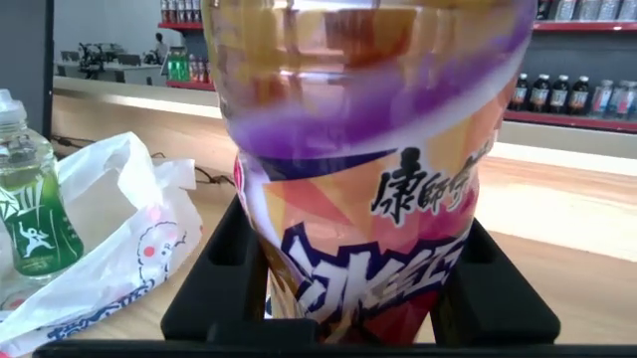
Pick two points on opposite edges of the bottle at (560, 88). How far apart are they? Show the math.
True span ≈ 18.1 cm
Opposite edges: (555, 112), (563, 75)
Span in the image = √((563 − 555)² + (112 − 75)²) = 38 px
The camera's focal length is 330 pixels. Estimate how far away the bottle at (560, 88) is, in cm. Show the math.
Distance from the camera = focal length × true span ÷ span in the image = 330 × 18.1 ÷ 38 = 157.2 cm
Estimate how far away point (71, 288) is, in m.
0.335
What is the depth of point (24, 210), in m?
0.362
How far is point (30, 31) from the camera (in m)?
0.540
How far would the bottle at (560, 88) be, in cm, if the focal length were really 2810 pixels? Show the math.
Distance from the camera = focal length × true span ÷ span in the image = 2810 × 18.1 ÷ 38 = 1338.4 cm
